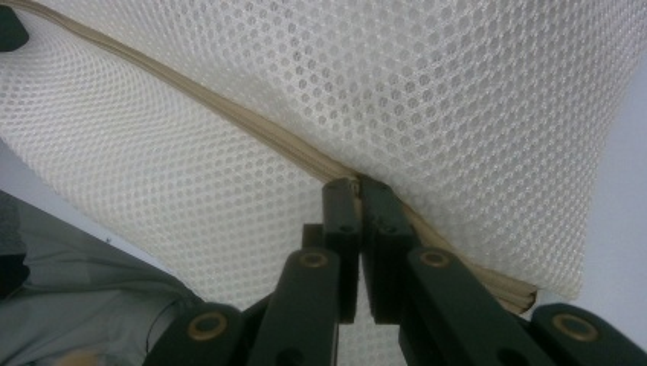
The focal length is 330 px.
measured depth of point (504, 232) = 9.5 centimeters
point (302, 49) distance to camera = 9.4 centimeters
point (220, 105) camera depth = 12.6 centimeters
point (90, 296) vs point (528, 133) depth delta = 17.0 centimeters
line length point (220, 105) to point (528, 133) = 10.4 centimeters
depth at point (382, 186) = 9.5 centimeters
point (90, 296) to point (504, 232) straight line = 30.1 centimeters
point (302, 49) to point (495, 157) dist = 6.2 centimeters
